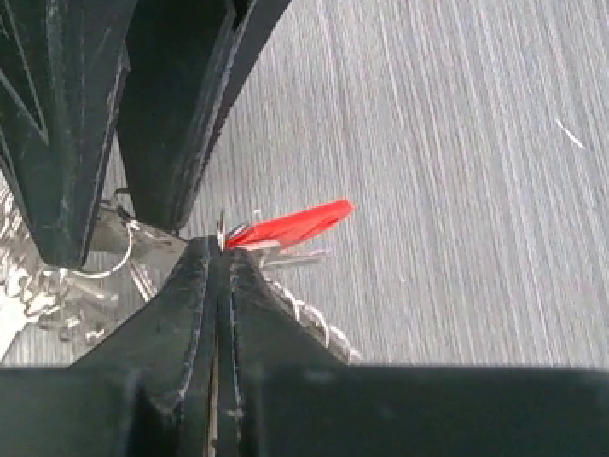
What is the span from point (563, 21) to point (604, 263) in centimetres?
15.3

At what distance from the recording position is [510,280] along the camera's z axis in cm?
38.0

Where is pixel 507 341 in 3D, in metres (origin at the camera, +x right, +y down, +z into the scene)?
(0.106, 0.059, 0.372)

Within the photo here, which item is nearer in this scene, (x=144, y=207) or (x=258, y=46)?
(x=258, y=46)

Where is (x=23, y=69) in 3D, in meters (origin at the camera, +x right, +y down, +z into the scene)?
(-0.059, -0.034, 0.134)

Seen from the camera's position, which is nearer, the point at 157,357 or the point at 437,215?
the point at 157,357

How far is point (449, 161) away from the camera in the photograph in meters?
0.382

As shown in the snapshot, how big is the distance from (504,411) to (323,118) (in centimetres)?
33.2

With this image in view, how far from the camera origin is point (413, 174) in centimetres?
37.2

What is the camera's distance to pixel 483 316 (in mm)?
370

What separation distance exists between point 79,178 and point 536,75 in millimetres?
343

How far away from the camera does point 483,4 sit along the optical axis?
1.353 feet

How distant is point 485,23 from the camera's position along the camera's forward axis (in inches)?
16.12

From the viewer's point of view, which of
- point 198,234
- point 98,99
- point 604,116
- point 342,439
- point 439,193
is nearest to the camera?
point 342,439

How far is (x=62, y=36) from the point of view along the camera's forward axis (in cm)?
11.0

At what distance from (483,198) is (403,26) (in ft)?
0.357

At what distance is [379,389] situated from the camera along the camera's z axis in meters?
0.035

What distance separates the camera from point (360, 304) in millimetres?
347

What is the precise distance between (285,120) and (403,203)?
3.05 inches

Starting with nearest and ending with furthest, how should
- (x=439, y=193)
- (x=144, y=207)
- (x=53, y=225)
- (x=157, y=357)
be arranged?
(x=157, y=357)
(x=53, y=225)
(x=144, y=207)
(x=439, y=193)

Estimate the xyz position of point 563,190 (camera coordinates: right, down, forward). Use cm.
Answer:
(14.9, -2.3, 40.4)

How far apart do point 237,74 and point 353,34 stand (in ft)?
0.772

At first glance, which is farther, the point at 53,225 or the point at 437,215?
the point at 437,215
